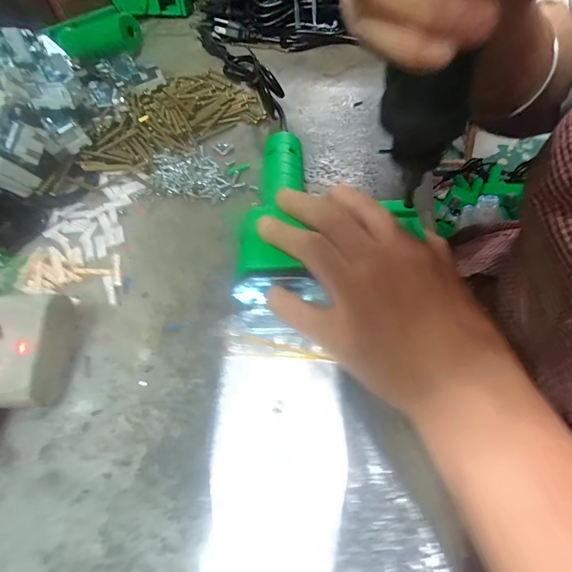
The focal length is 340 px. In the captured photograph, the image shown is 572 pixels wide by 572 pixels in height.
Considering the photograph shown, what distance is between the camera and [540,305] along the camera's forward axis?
193 millimetres

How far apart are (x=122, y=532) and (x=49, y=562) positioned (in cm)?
3.3

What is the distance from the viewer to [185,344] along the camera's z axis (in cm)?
22.5

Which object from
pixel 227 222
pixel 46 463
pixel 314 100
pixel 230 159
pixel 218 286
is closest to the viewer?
pixel 46 463

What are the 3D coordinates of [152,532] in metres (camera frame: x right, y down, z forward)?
(-0.063, 0.117, 0.173)

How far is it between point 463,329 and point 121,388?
0.639 ft

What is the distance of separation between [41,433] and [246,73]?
399mm

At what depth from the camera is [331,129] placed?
0.343m

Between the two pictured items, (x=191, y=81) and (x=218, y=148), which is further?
(x=191, y=81)

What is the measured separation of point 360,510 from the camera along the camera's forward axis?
0.157 m

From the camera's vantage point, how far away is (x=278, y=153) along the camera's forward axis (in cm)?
26.1

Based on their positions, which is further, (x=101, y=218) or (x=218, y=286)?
(x=101, y=218)

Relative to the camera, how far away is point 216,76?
41.3 centimetres

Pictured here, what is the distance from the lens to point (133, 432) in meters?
0.199

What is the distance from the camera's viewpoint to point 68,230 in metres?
0.289

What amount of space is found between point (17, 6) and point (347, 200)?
494 millimetres

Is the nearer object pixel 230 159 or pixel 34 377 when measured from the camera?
pixel 34 377

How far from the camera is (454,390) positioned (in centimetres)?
14.7

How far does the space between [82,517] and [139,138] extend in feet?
1.012

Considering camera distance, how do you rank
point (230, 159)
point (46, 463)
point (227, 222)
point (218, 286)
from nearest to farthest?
1. point (46, 463)
2. point (218, 286)
3. point (227, 222)
4. point (230, 159)

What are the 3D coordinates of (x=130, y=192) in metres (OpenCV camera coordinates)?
(-0.140, -0.085, 0.309)

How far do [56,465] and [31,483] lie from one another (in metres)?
0.012

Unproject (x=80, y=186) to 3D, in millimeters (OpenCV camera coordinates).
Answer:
(-186, -92, 313)
